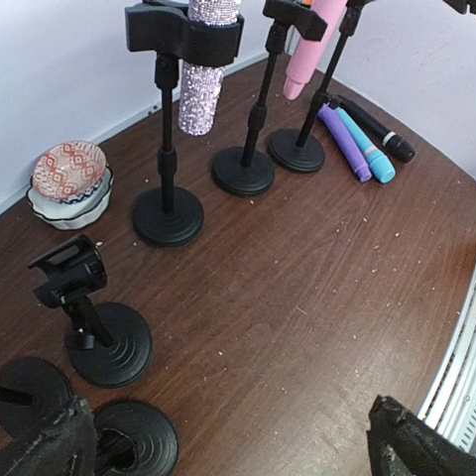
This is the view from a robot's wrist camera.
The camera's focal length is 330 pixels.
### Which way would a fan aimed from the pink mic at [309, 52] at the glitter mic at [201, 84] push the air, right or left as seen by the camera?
Left

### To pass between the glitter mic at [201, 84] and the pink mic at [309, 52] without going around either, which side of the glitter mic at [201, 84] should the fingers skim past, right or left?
Right

